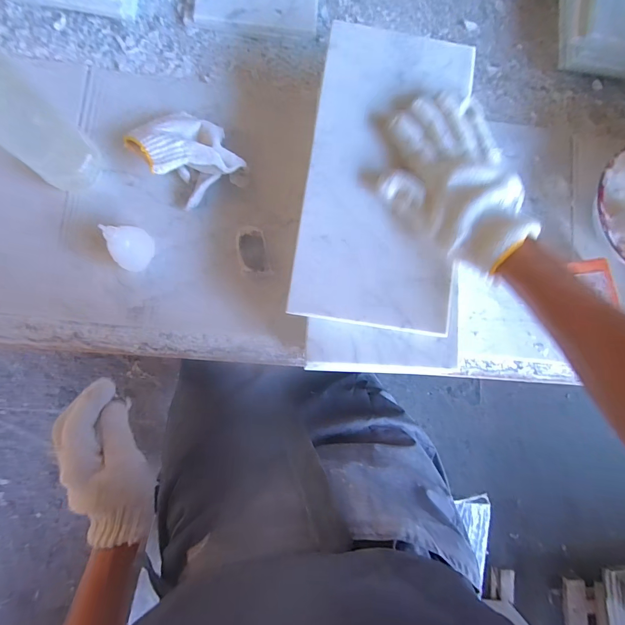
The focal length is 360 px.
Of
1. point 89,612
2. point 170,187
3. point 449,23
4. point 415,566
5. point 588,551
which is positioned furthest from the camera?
point 588,551

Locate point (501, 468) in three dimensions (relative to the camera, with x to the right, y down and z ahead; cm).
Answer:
(67.5, 55.6, 128.0)

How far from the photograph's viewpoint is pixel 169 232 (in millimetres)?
411

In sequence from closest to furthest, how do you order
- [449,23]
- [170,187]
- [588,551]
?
[170,187] → [449,23] → [588,551]

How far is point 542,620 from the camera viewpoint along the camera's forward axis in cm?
113.4

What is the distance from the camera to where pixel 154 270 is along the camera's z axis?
407 millimetres

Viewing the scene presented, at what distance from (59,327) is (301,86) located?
411 mm

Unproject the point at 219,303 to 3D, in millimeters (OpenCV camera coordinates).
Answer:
(-107, -10, 409)

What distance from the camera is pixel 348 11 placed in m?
0.487

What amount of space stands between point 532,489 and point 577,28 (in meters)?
1.307

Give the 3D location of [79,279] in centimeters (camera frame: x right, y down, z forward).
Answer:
(-26.4, -3.7, 40.6)

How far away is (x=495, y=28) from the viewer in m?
0.500

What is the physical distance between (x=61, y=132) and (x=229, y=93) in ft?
0.651

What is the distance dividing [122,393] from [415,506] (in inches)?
43.01

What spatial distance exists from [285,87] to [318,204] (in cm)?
22.4

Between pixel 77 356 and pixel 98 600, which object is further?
pixel 77 356

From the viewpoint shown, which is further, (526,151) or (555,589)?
(555,589)

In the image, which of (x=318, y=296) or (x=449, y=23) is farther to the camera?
(x=449, y=23)

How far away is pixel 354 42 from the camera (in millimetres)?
363

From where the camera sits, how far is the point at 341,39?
0.363m

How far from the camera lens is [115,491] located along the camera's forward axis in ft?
1.052

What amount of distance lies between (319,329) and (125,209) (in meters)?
0.268

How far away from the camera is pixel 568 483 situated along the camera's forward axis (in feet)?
3.719
